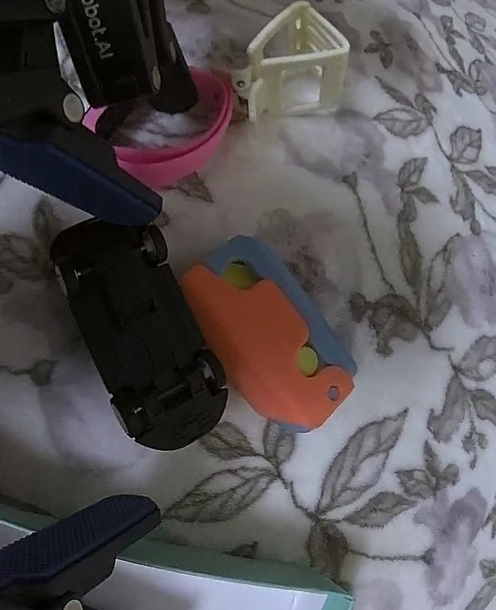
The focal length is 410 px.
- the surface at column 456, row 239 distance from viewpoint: 21 centimeters
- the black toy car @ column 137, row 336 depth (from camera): 12 centimeters
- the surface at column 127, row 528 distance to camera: 9 centimeters
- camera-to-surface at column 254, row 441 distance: 15 centimeters
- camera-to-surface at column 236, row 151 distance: 17 centimeters
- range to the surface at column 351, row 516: 16 centimeters
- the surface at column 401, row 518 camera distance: 17 centimeters
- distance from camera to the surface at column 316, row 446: 16 centimeters
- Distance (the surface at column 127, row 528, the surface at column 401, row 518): 14 centimeters
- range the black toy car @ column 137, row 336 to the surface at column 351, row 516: 12 centimeters
